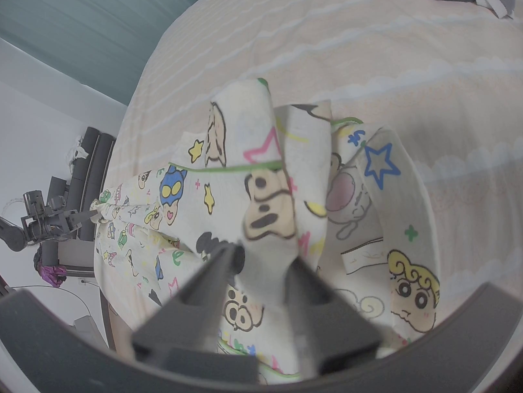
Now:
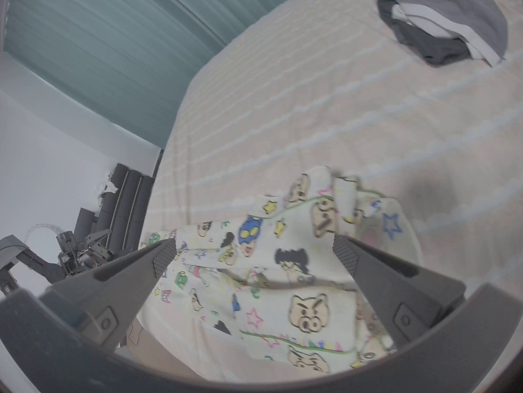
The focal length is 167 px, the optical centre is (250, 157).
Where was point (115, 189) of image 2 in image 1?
[85, 155]
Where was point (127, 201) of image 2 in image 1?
[99, 167]
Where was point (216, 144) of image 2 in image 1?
[172, 87]
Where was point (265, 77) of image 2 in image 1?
[235, 13]
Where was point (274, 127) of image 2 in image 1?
[233, 57]
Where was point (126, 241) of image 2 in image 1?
hidden
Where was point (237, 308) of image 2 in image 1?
[160, 275]
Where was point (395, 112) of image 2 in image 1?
[383, 30]
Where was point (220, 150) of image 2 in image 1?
[175, 91]
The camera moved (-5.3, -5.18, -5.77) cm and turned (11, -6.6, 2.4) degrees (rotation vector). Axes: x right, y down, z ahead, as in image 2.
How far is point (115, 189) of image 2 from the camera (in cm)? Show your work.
Same point in image 1: (85, 155)
Lens distortion: too large to triangulate
Depth by eye ~ 155.6 cm
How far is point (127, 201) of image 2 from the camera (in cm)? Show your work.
Same point in image 1: (99, 167)
Lens distortion: too large to triangulate
Depth by eye ~ 163.8 cm
